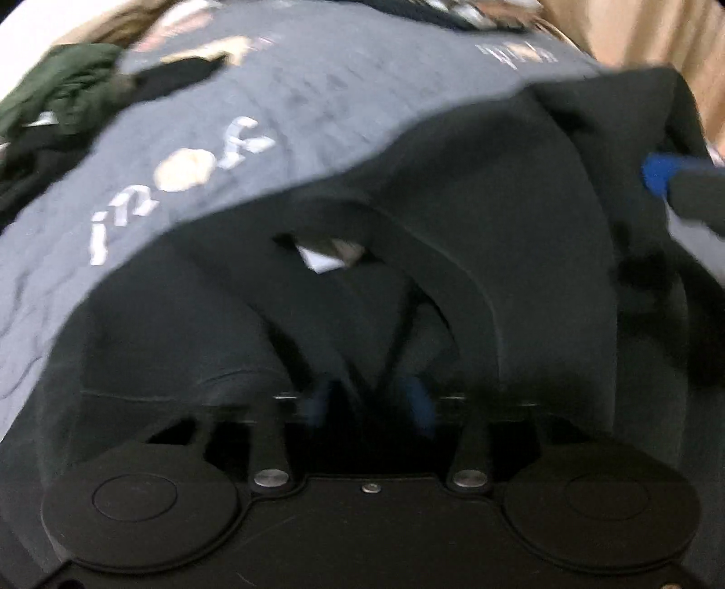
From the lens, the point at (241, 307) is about 15.4 centimeters away.
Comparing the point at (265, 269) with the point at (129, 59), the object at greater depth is the point at (129, 59).
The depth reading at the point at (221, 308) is 15.2 centimeters.
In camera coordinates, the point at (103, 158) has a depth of 28.8 centimeters.
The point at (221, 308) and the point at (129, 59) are 97.1 centimeters apart.
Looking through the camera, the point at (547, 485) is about 5.3 centimeters away.
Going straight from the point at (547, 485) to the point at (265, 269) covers 15.2 centimeters.
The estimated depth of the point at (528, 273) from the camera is 14.5 centimeters.
